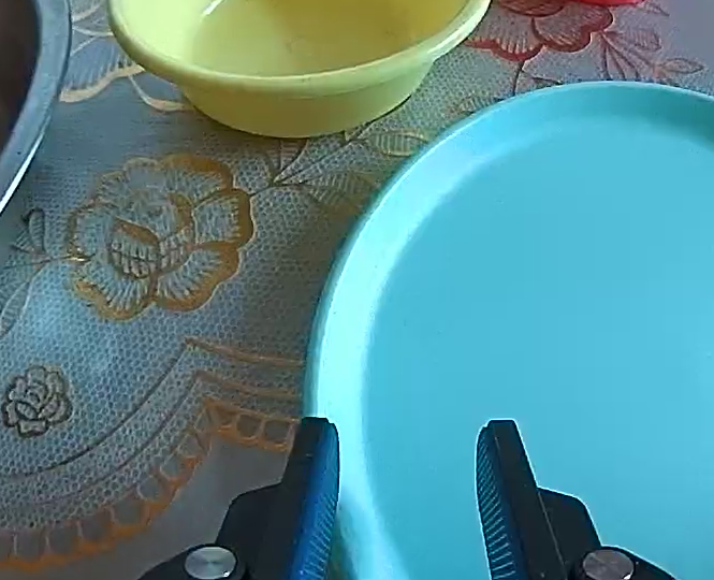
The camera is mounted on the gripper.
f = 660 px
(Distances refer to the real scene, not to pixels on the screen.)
Can you estimate how far the spot at pixel (624, 518) is from the spot at pixel (639, 478)? Reply in plain English. Answer: Close to 1.1 cm.
Can you estimate how far the spot at pixel (703, 68) is from the spot at pixel (312, 489)? Reply in plain English. Answer: Close to 21.6 cm.
Can you estimate how far the spot at pixel (434, 482) is from the spot at pixel (149, 554)? Reply in plain English. Answer: Close to 6.9 cm.
Tell me whether the spot at pixel (639, 478) is closer to the camera than the spot at pixel (703, 68). Answer yes or no. Answer: Yes.
